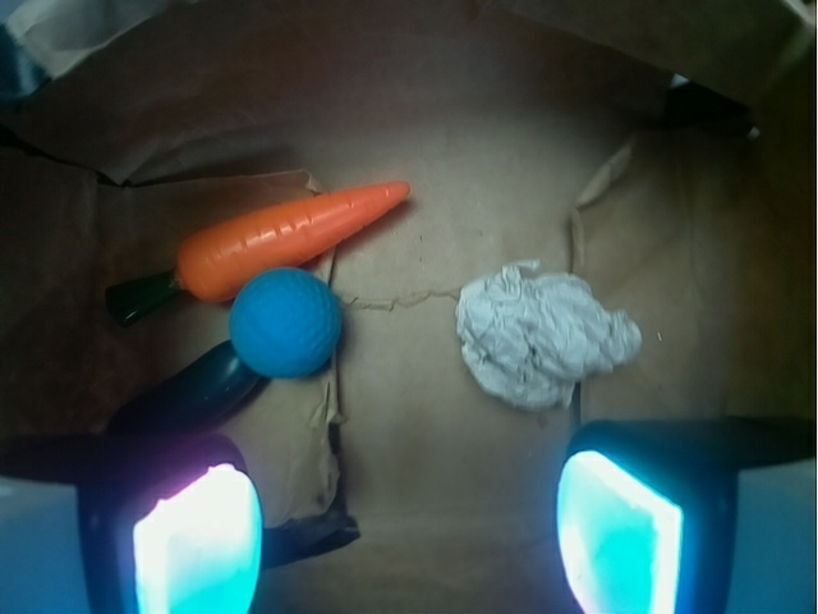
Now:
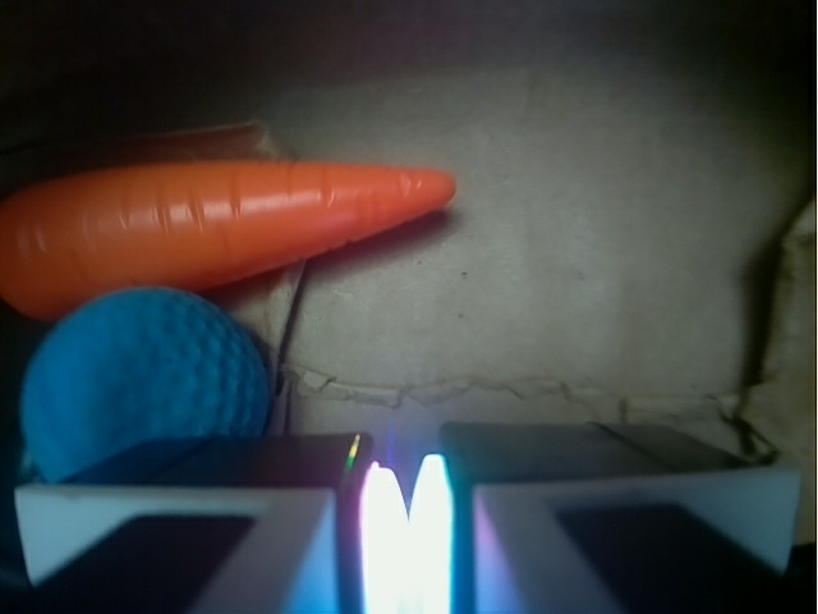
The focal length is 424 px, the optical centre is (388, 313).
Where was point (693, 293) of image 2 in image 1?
[539, 237]
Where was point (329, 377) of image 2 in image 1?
[355, 297]
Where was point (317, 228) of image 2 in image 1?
[347, 221]
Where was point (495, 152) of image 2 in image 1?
[431, 171]
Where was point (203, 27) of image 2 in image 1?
[269, 114]
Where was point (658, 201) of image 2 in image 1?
[518, 190]
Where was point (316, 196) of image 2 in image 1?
[346, 206]
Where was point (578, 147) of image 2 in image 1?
[475, 165]
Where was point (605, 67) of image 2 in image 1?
[486, 120]
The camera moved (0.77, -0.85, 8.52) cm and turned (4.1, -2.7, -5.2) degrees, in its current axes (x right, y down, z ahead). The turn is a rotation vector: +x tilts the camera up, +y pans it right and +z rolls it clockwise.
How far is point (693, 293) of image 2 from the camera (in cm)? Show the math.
In image 1: (539, 237)
Lens distortion: too large to triangulate
Depth ≈ 8.6 cm
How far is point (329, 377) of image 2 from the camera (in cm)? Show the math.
In image 1: (355, 297)
Lens distortion: small
Corrected for the turn = (355, 297) rotated by (-4.1, 2.7, 5.2) degrees = (375, 325)
Shift in y = 325 - 377 = -52 px
Pixels from centre = 325 - 313 = 12 px
Depth = (focal length · move down - pixels from centre · move ahead) / shift = (424 · (-0.85) - 12 · 8.52) / (-52) = (-360.4 - 102.24) / (-52) = -462.64 / (-52) = 8.9 cm
